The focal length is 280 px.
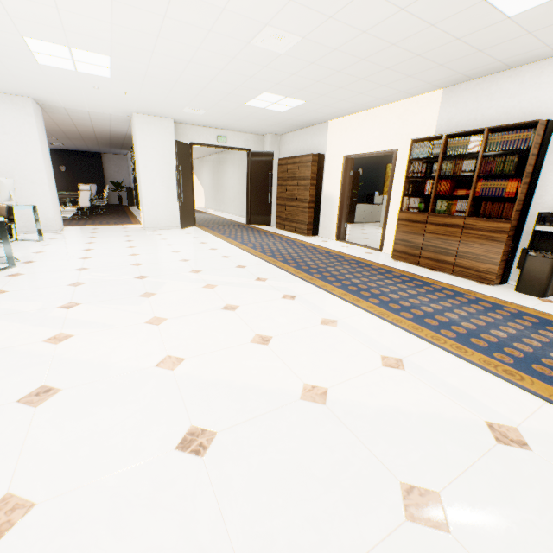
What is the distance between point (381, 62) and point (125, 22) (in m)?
3.29

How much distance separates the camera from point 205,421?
1534 millimetres

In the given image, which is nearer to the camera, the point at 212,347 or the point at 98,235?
the point at 212,347

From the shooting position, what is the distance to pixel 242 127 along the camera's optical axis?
832cm

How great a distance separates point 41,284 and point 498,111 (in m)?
6.78

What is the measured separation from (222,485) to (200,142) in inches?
358

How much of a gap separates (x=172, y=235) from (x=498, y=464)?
734 cm

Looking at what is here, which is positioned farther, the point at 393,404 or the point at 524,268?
the point at 524,268

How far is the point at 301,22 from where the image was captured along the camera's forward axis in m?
3.03

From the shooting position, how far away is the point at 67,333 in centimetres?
236

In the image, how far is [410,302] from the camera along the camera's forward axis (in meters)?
3.31

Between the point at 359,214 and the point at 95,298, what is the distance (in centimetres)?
1086

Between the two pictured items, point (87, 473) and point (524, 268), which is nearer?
point (87, 473)

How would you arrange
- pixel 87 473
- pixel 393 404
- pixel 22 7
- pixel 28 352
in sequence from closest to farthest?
pixel 87 473 → pixel 393 404 → pixel 28 352 → pixel 22 7

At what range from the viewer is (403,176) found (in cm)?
555

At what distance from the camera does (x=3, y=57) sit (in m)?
4.19

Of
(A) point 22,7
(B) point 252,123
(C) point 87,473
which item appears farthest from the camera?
(B) point 252,123

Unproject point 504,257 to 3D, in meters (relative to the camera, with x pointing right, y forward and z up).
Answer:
(3.29, 4.00, 0.28)

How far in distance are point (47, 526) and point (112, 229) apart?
8.16 metres

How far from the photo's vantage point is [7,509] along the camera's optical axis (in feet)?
3.57

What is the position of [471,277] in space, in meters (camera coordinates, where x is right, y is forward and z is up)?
(3.04, 4.31, -0.02)

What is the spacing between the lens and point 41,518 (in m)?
1.06

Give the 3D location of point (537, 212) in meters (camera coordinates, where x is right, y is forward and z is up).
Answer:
(3.65, 3.86, 0.90)
